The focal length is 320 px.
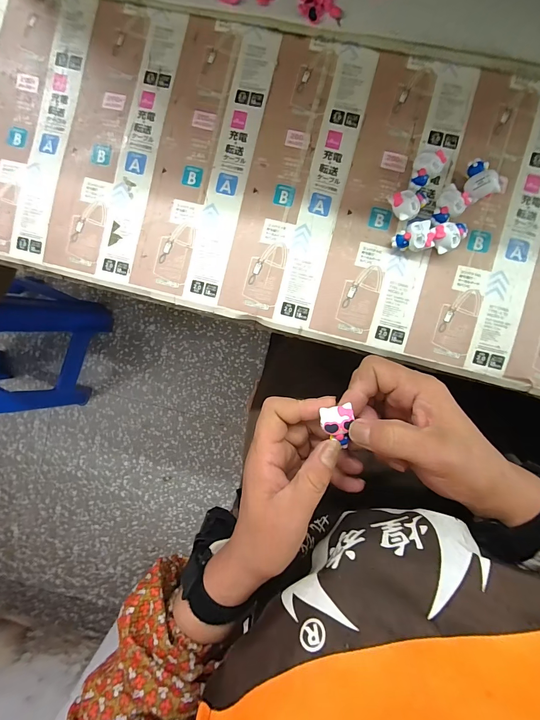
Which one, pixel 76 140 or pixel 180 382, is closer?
pixel 76 140

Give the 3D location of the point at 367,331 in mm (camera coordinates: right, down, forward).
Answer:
(96, -28, 313)

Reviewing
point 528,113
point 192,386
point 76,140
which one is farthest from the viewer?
point 192,386

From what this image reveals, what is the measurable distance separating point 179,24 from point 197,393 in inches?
35.18

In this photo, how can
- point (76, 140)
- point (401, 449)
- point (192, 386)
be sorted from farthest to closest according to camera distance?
point (192, 386) → point (76, 140) → point (401, 449)

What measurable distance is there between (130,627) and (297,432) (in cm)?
20.8

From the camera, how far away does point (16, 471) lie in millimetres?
1156

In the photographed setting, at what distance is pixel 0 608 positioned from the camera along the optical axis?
1076 mm

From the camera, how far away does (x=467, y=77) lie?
0.299 metres

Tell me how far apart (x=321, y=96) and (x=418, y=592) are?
41.5 centimetres

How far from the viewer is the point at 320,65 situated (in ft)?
1.009

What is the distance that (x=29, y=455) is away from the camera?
3.776 feet

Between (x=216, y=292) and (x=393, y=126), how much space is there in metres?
0.233

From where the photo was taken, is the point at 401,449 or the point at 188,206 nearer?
the point at 401,449

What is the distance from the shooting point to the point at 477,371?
30.8 centimetres

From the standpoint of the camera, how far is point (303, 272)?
1.036 feet

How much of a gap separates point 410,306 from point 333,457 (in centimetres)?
17.0

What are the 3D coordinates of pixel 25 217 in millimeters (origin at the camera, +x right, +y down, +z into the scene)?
(-256, -149, 333)

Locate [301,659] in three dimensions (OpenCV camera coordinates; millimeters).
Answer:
(18, 170, 181)

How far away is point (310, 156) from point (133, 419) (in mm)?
1021

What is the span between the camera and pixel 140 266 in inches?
12.89

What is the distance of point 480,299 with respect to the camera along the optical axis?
0.305 meters
